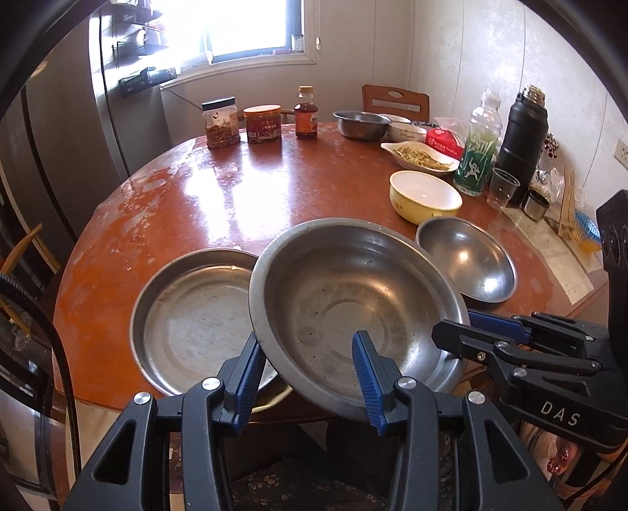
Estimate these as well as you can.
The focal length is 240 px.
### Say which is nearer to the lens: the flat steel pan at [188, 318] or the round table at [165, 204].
The flat steel pan.

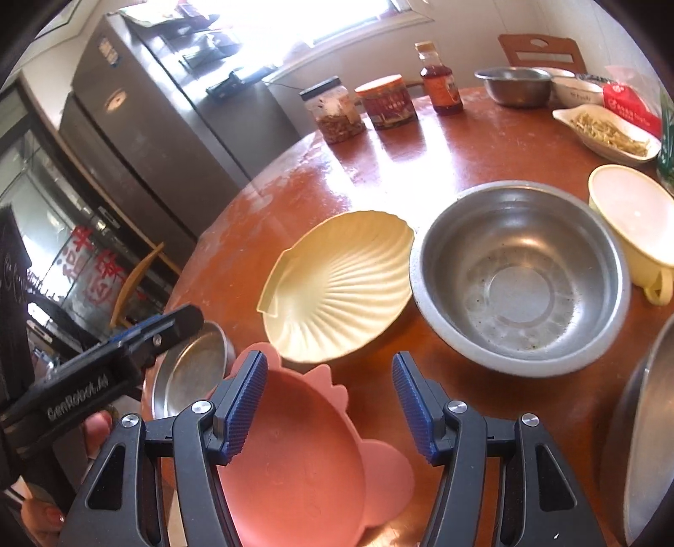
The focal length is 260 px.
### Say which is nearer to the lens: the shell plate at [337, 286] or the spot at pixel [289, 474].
The spot at pixel [289, 474].

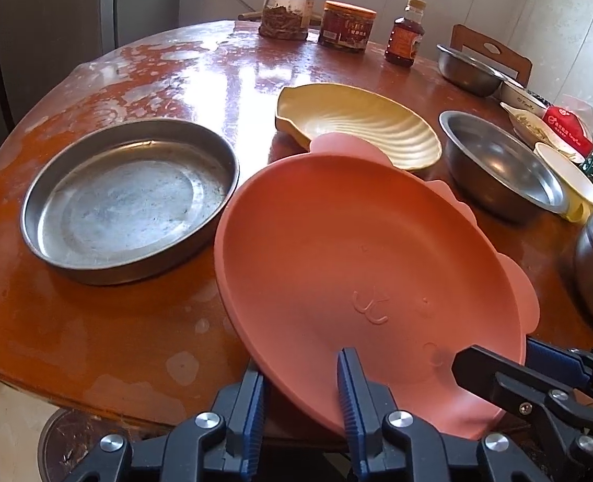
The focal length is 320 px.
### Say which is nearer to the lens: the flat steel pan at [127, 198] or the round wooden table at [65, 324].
The round wooden table.

